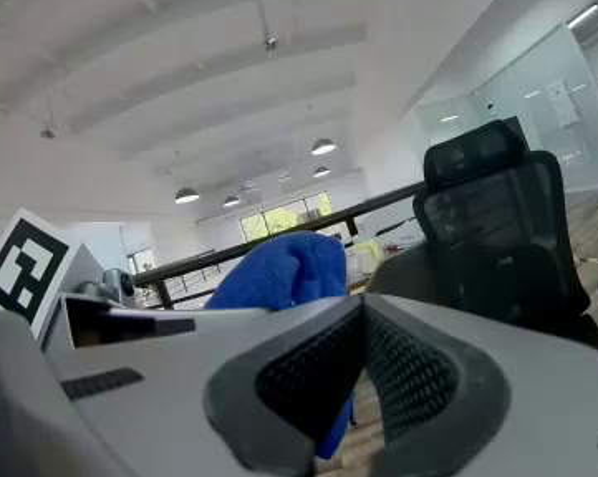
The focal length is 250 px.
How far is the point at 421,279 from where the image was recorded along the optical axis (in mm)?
907

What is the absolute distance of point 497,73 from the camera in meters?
2.710

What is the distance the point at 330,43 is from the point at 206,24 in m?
1.885

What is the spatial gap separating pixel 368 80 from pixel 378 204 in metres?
3.663

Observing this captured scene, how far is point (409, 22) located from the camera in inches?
79.13

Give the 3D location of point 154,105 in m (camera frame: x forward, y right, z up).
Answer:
(3.816, -2.588, 2.096)

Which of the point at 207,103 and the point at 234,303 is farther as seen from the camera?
the point at 207,103

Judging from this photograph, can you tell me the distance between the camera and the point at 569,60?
1.447 metres

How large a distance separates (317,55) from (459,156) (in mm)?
3872

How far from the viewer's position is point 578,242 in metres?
1.352

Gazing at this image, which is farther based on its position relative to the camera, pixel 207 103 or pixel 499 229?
pixel 207 103

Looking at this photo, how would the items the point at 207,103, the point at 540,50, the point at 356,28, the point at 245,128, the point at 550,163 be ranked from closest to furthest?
the point at 550,163 → the point at 540,50 → the point at 356,28 → the point at 207,103 → the point at 245,128

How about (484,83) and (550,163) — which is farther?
(484,83)

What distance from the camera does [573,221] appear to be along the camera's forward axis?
167.4 centimetres

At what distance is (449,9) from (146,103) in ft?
15.155

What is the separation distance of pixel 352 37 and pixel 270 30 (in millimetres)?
1338

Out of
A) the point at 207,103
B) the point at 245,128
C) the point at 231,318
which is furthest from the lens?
the point at 245,128

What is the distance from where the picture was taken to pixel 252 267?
181 mm

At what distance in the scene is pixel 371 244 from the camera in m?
1.030

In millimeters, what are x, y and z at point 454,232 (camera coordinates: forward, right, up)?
(763, 529, 0)

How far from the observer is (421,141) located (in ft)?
12.258

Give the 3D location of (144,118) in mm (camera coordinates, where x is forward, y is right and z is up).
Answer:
(4070, -2896, 1970)

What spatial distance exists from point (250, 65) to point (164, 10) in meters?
1.597
